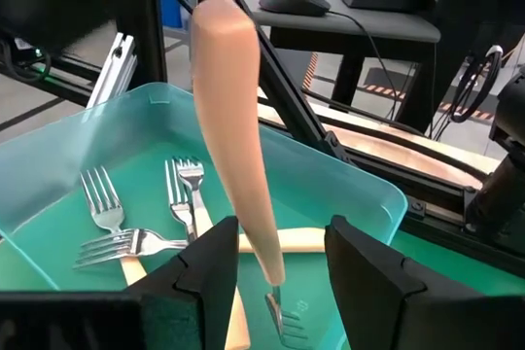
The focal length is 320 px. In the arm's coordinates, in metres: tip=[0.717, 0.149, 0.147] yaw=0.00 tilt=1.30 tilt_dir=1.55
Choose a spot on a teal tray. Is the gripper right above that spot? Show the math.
Teal tray: at (52, 166)
Going straight down, the gripper lands at: (280, 237)
Error right in the picture: about -0.171 m
Error up in the picture: about 0.137 m
Picture right, in the arm's axes = (cos(yaw), sin(yaw)) = (cos(0.00), sin(0.00)) = (1.000, 0.000)
Picture up, in the arm's axes = (-sin(yaw), cos(yaw)) = (0.000, 1.000)
Move = error right * picture right + error up * picture up = -0.171 * (1.000, 0.000) + 0.137 * (0.000, 1.000) = (-0.171, 0.137) m
Goal = tip + move = (0.717, 0.149) + (-0.171, 0.137) = (0.546, 0.286) m
Distance to move = sqrt((-0.171)^2 + 0.137^2) = 0.219 m
Lined up (within 0.02 m)? 0.219 >= 0.02, so no
